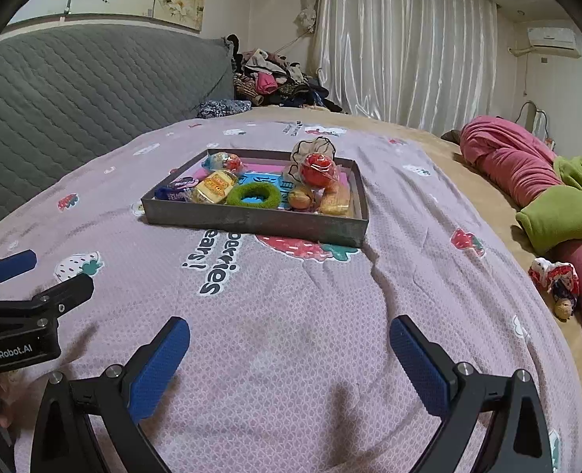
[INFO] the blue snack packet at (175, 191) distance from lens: 320 mm
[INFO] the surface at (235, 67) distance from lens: 1537 mm
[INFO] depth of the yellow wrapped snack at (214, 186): 319 mm
